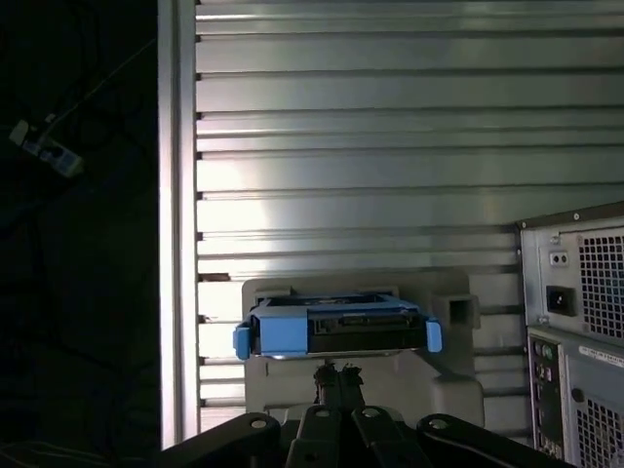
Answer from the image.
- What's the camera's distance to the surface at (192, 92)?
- I'd say 38.0 centimetres.
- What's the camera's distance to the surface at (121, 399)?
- I'd say 116.7 centimetres.
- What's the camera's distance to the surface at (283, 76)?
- I'd say 38.5 centimetres.
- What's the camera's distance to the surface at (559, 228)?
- I'd say 33.3 centimetres.
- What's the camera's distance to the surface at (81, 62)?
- I'd say 120.7 centimetres.
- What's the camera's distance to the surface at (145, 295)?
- I'd say 117.7 centimetres.
